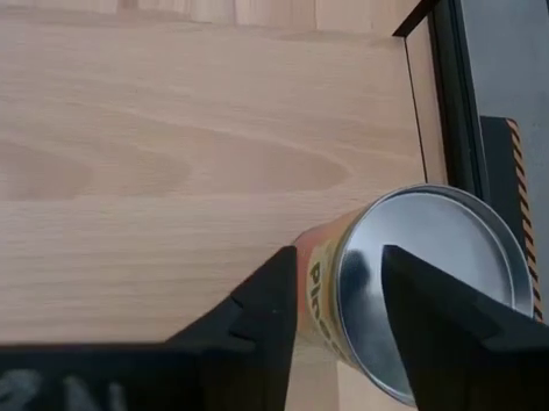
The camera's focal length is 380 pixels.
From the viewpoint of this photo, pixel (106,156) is 200mm away.
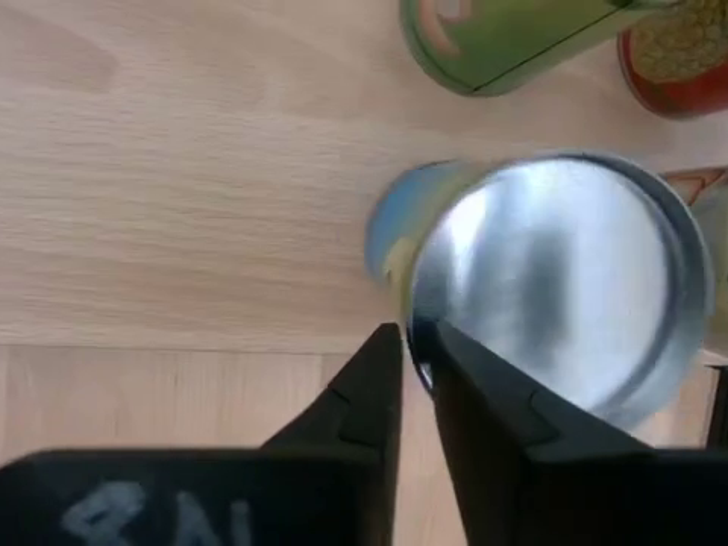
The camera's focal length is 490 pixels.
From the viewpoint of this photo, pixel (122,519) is 35mm away.
